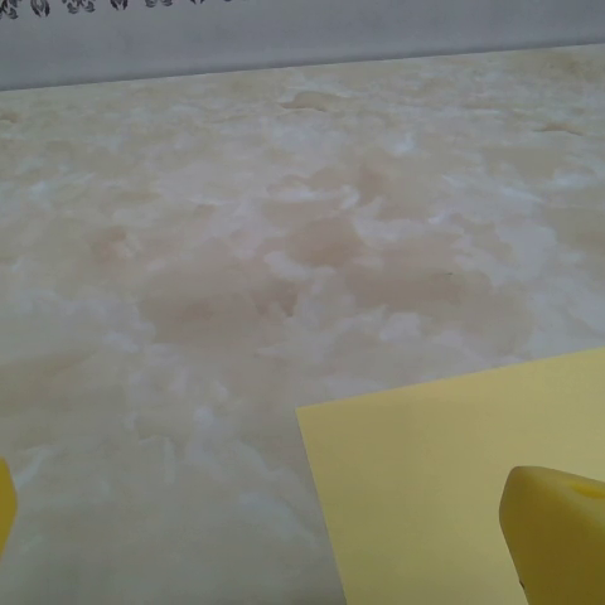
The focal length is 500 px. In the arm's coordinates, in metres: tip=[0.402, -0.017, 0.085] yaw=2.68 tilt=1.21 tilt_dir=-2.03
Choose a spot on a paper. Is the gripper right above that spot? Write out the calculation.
Paper: at (411, 463)
Going straight down, the gripper lands at: (258, 589)
Error right in the image ≈ 0.053 m
Error up in the image ≈ 0.039 m
Image right, in the arm's axes = (cos(yaw), sin(yaw)) = (cos(2.68), sin(2.68)) = (-0.895, 0.445)
Image up, in the arm's axes = (-sin(yaw), cos(yaw)) = (-0.445, -0.895)
Move = error right · image right + error up · image up = 0.053 · (-0.895, 0.445) + 0.039 · (-0.445, -0.895) = (-0.065, -0.011) m
Target = tip + move = (0.402, -0.017) + (-0.065, -0.011) = (0.337, -0.028) m
Distance to move = √((-0.065)² + (-0.011)²) = 0.066 m
Lined up (within 0.02 m)? 0.066 ≥ 0.02, so no
